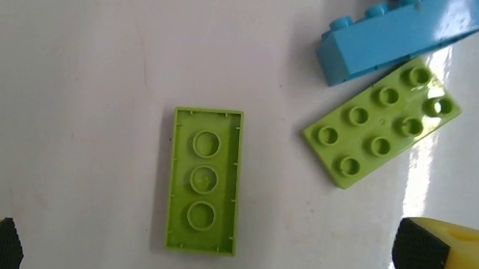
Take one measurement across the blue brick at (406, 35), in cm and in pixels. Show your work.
Physical span ≈ 2.1 cm
Edges: (396, 7), (415, 56)
Apparent span = √((415 − 396)² + (56 − 7)²) = 53 px
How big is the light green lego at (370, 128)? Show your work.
Physical span ≈ 6.4 cm
Edges: (321, 161), (440, 83)
Apparent span = √((440 − 321)² + (161 − 83)²) = 142 px
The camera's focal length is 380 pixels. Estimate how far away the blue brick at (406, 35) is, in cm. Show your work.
Distance from the camera = focal length × physical span / apparent span = 380 × 2.1 / 53 = 15.1 cm
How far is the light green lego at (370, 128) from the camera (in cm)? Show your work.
Distance from the camera = focal length × physical span / apparent span = 380 × 6.4 / 142 = 17.1 cm
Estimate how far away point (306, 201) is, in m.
0.18
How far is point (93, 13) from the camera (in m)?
0.20
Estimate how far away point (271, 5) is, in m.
0.19
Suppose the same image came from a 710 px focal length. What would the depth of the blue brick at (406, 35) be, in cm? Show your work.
Distance from the camera = focal length × physical span / apparent span = 710 × 2.1 / 53 = 28.1 cm
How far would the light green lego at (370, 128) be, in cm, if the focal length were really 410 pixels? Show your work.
Distance from the camera = focal length × physical span / apparent span = 410 × 6.4 / 142 = 18.5 cm
